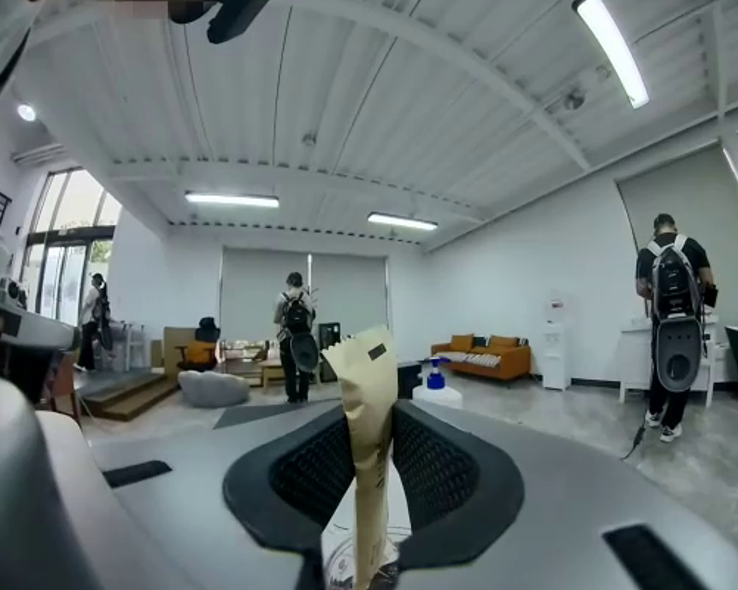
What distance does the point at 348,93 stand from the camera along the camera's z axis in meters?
1.451

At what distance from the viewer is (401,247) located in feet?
16.604

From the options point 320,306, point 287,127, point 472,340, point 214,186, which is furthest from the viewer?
point 320,306

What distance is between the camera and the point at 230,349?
3479 mm

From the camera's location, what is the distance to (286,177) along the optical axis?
237.5 centimetres

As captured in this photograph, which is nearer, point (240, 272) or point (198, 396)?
point (198, 396)

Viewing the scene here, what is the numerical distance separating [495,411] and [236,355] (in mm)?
3954

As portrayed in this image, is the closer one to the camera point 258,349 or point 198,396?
point 198,396

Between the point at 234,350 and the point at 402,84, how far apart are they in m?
4.295

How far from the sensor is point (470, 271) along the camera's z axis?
391.1 centimetres

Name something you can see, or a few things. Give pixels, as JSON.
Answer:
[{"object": "tan paper-wrapped toothbrush", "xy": [369, 425]}]

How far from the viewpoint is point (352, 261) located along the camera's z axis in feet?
15.722

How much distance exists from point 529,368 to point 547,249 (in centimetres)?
175.9

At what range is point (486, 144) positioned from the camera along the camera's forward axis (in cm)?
197.3

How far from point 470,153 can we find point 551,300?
82.75 inches

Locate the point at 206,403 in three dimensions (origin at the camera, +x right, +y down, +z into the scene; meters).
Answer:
(-1.965, 1.317, 2.223)

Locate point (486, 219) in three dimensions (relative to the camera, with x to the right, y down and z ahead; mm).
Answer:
(1994, -1278, 3375)

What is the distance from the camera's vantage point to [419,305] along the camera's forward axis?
4.987m
